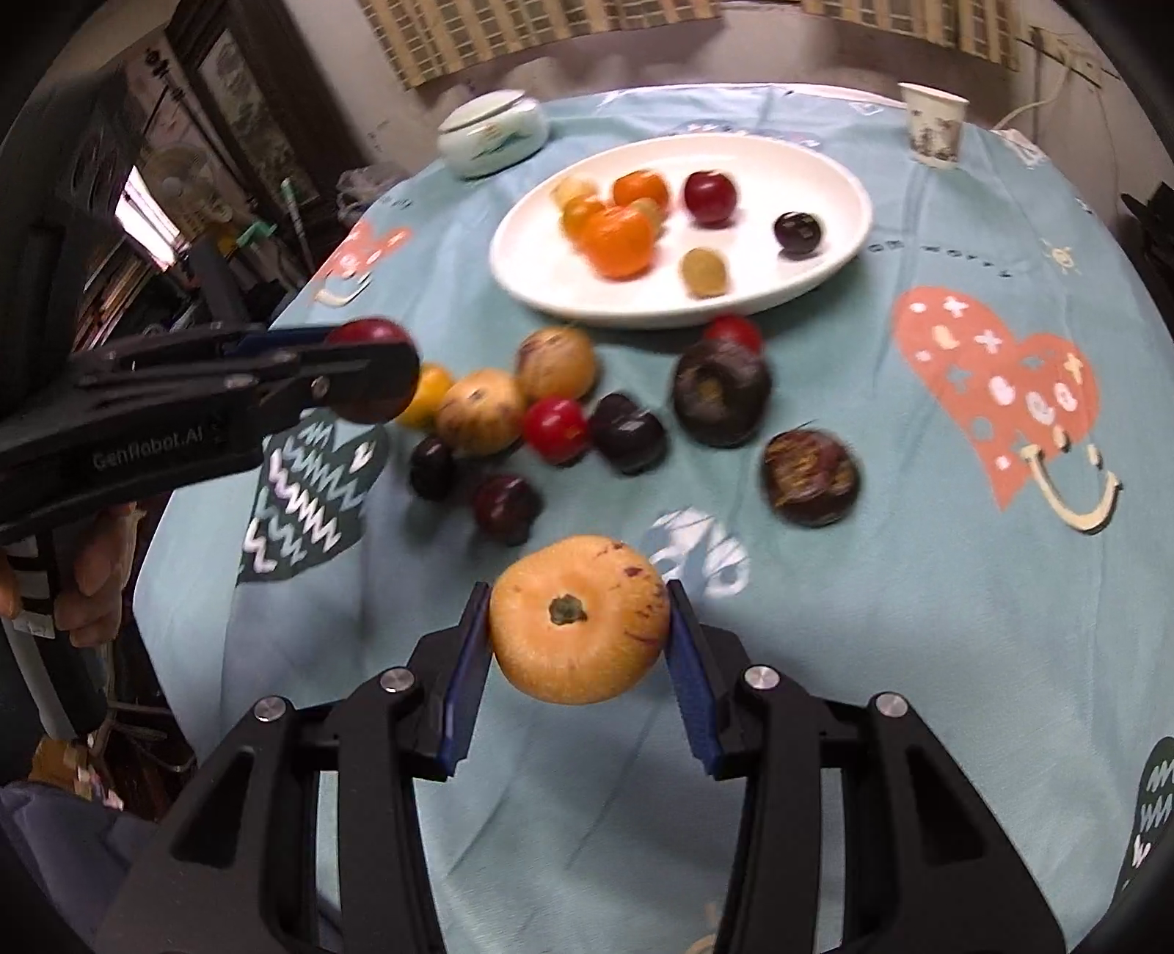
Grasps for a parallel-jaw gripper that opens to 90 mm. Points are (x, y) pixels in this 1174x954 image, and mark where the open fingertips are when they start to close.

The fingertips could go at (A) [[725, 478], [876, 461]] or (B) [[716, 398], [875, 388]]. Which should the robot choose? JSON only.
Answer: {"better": "A", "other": "misses"}

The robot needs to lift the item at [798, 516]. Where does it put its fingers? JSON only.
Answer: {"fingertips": [[745, 506], [860, 459]]}

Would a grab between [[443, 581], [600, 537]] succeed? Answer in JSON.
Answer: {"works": false, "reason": "misses"}

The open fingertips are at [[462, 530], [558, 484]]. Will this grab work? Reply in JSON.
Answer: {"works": true}

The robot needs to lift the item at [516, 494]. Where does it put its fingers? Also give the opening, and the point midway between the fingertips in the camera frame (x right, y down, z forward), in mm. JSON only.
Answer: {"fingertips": [[464, 519], [558, 501]], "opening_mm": 47, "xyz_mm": [-33, 14, 200]}

